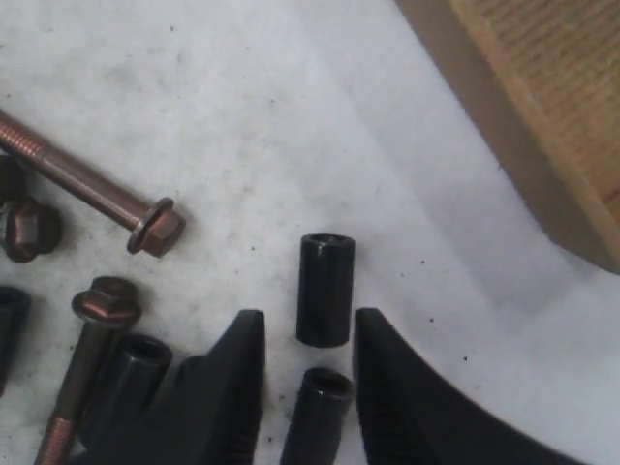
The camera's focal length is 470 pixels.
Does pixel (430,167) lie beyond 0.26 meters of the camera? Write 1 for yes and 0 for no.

0

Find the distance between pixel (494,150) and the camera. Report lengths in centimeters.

about 15.7 centimeters

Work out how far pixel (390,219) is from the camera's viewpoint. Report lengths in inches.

about 6.4 inches

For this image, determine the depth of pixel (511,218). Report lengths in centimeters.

about 16.4 centimeters

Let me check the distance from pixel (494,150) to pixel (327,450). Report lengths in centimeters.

about 11.2 centimeters

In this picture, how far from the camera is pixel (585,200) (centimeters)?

about 12.5 centimeters

